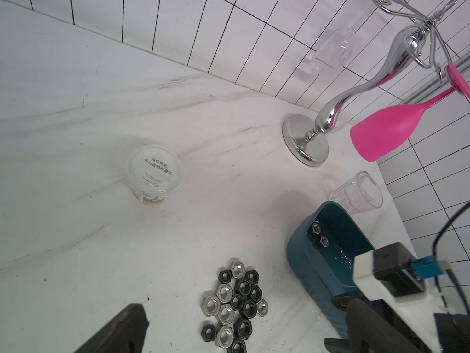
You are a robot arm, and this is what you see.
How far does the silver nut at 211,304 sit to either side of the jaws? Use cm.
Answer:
To line the gripper up with the silver nut at 211,304, it needs to move 4.0cm to the left.
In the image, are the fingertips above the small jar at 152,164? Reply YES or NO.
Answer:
NO.
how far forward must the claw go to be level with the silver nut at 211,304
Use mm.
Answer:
The approach depth from the fingertips to the silver nut at 211,304 is about 139mm.
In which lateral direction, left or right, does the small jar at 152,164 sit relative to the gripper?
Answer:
The small jar at 152,164 lies to the gripper's left.
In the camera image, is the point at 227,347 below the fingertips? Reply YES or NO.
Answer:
YES.
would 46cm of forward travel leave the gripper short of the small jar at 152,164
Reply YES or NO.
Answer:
NO
